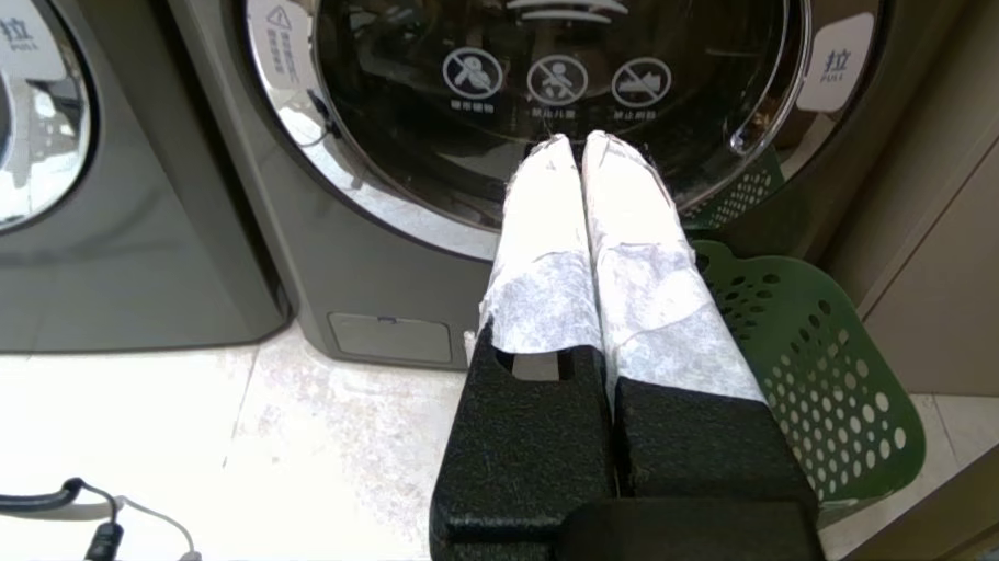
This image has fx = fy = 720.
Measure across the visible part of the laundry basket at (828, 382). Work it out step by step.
Real size: about 26.8 cm
Opposite edges: (768, 257), (883, 497)
Size in the image = sqrt((883 - 768)^2 + (497 - 257)^2) = 266 px
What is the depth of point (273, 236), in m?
0.844
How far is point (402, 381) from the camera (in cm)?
103.6
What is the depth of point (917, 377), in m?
1.005
